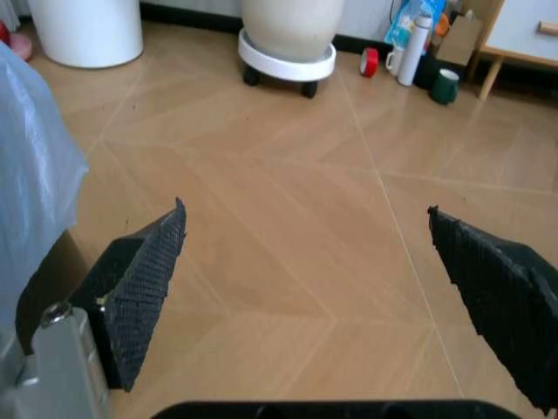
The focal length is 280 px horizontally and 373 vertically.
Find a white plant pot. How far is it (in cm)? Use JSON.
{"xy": [289, 30], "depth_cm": 91.8}
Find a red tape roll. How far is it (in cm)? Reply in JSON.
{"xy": [369, 61], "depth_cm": 124.8}
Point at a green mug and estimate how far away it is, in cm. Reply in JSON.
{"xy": [445, 89], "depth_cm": 118.5}
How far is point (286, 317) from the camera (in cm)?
52.4
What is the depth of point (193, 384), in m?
0.433
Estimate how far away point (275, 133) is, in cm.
89.4
